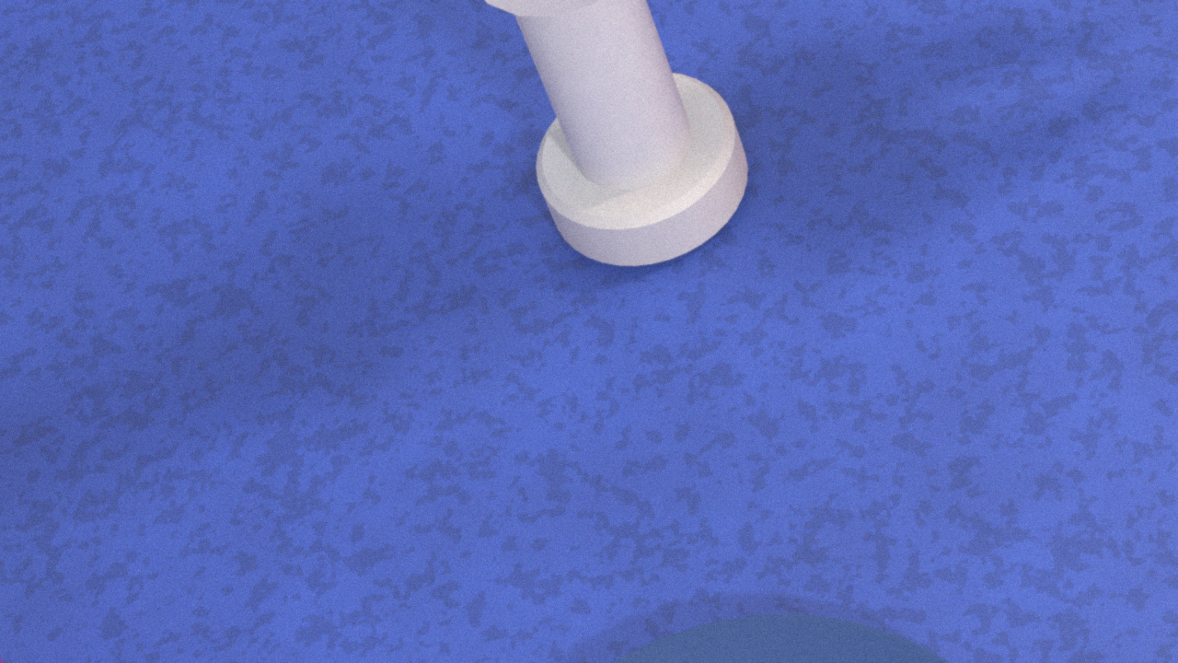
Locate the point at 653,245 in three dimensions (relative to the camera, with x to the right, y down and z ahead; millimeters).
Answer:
(30, -39, 1267)

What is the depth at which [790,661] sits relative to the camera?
1116mm

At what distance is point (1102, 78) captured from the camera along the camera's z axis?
4.194 feet

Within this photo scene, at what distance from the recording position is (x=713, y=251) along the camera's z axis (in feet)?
4.191

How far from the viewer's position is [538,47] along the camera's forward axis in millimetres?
1203

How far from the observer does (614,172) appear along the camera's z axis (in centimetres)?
125.9

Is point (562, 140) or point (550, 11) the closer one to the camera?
point (550, 11)

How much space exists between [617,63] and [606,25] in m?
0.023

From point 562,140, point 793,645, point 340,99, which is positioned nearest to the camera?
point 793,645

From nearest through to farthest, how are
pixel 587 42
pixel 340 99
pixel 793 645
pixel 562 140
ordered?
1. pixel 793 645
2. pixel 587 42
3. pixel 562 140
4. pixel 340 99

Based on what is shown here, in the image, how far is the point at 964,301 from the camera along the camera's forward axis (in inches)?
48.13

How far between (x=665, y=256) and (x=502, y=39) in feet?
0.605

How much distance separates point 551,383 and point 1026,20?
287mm

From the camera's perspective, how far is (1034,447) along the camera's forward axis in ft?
3.829

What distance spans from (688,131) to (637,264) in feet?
0.216

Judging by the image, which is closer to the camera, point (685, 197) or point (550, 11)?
point (550, 11)

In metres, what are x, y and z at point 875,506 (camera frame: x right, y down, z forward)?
(0.121, 0.074, 1.170)

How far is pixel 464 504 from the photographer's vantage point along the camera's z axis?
1.228 metres

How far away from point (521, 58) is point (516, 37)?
0.61 inches

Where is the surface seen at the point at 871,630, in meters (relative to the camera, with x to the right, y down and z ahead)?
(0.113, 0.119, 1.106)

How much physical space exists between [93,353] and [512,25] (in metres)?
0.267

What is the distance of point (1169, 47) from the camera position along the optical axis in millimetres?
1279
